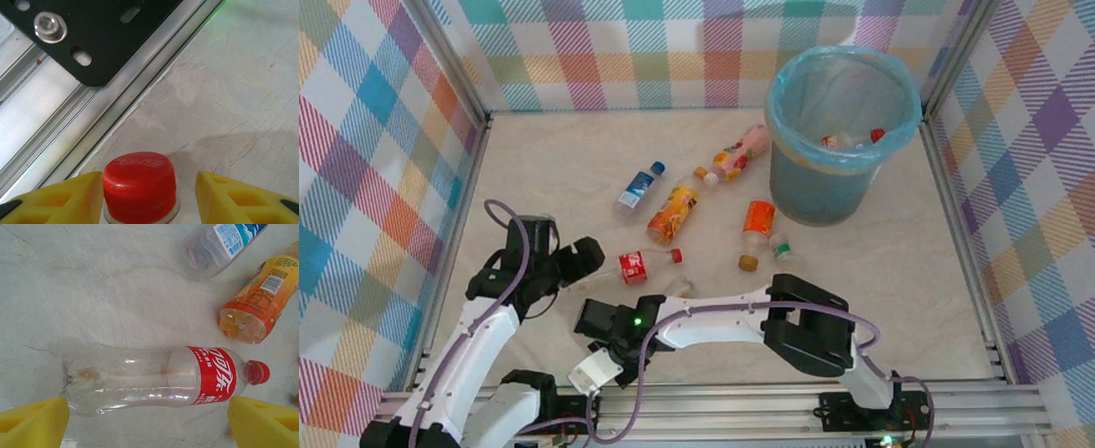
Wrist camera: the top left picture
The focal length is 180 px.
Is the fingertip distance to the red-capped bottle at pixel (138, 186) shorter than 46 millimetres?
Yes.
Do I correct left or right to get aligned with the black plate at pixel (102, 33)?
Left.
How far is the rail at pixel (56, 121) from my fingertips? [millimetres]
Approx. 59 millimetres.
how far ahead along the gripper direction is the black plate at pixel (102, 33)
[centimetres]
Approx. 3.3 centimetres.
